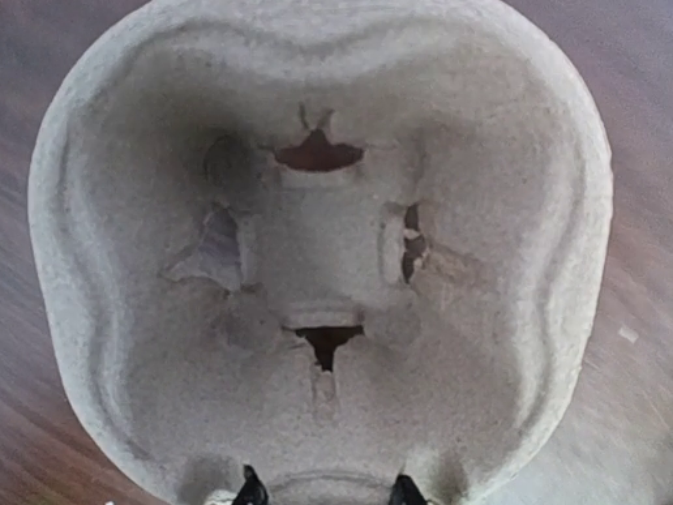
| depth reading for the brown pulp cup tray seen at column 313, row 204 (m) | 0.129 |
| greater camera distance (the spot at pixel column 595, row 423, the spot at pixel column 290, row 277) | spot at pixel column 595, row 423 |
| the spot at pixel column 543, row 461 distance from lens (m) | 0.167 |
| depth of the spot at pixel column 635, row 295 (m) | 0.155 |
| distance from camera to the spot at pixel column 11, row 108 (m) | 0.137 |
